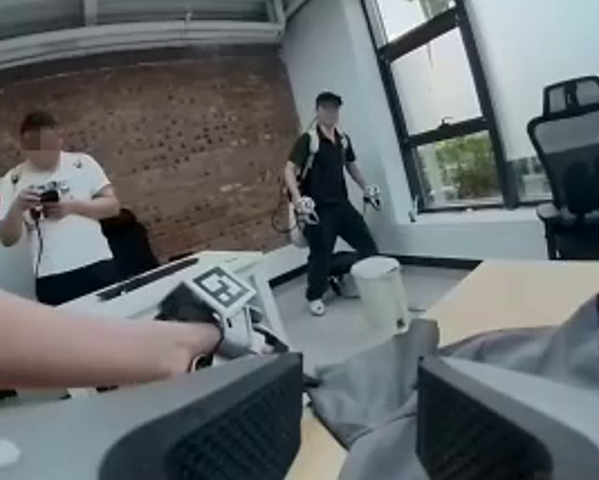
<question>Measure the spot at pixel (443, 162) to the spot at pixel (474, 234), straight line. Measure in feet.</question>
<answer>2.4</answer>
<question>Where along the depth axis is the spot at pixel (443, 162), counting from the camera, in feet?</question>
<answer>8.4</answer>
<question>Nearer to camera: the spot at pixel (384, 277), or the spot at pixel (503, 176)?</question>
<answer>spot at pixel (384, 277)</answer>
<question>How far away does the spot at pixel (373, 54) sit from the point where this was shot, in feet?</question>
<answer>8.6</answer>
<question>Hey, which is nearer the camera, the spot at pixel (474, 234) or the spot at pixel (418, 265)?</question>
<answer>spot at pixel (474, 234)</answer>
